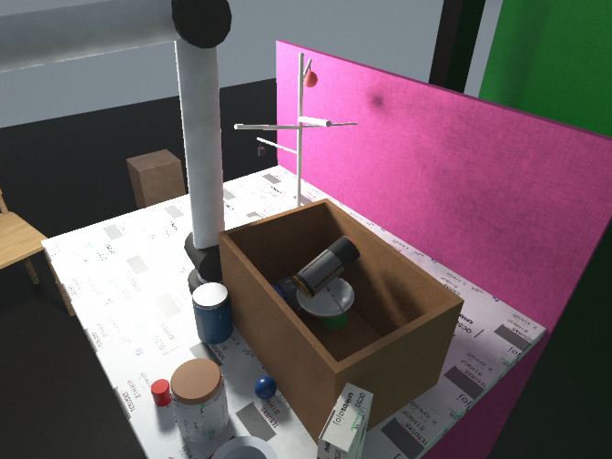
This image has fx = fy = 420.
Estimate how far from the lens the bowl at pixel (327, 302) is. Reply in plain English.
Its depth is about 829 millimeters.
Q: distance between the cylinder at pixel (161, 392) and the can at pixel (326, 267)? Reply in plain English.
Straight line: 362 millimeters.
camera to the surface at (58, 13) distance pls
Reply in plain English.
Around 599 millimeters.
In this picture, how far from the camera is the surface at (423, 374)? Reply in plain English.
Around 742 millimeters.
